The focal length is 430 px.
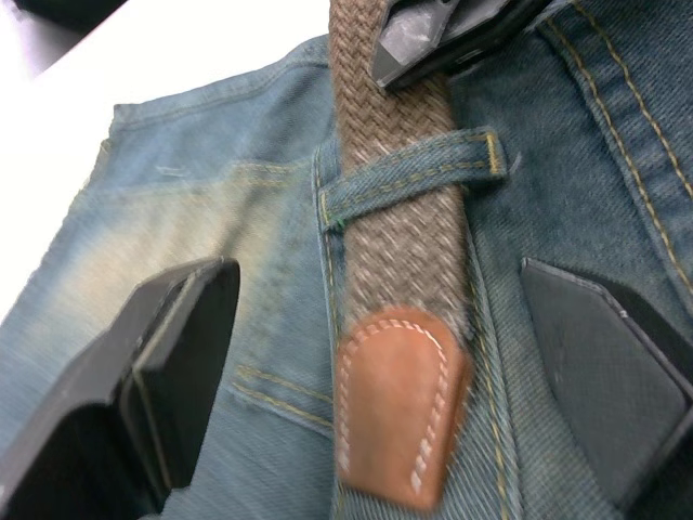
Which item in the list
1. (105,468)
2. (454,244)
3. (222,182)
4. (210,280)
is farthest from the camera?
(222,182)

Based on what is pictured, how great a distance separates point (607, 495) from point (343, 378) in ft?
0.189

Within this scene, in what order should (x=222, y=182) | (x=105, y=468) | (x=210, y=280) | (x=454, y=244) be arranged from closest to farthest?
(x=105, y=468) → (x=210, y=280) → (x=454, y=244) → (x=222, y=182)

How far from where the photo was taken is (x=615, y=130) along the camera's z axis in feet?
0.357

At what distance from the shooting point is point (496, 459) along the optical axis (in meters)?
0.088

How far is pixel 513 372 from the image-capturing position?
93 millimetres

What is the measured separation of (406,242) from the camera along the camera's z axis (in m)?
0.112

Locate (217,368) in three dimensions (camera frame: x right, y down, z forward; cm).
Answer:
(-2.5, 2.1, 8.2)

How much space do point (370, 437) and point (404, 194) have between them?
6.3cm

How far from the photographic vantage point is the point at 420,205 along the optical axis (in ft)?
0.377

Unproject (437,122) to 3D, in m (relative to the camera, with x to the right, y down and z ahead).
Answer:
(0.026, -0.038, 0.120)

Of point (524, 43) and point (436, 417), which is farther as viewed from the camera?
point (524, 43)

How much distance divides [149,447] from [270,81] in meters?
0.201

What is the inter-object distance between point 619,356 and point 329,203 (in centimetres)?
8.8

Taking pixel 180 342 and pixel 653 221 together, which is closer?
pixel 180 342

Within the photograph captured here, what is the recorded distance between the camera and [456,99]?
0.462 feet

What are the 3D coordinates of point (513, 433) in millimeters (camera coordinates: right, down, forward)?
(36, 38, 91)

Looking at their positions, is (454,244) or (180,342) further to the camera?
(454,244)

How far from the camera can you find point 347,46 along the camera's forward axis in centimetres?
13.6

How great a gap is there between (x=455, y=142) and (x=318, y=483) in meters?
0.100

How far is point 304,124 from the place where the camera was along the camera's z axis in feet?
0.648

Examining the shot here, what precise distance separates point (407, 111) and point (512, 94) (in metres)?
0.035

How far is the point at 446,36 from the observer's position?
0.346 feet
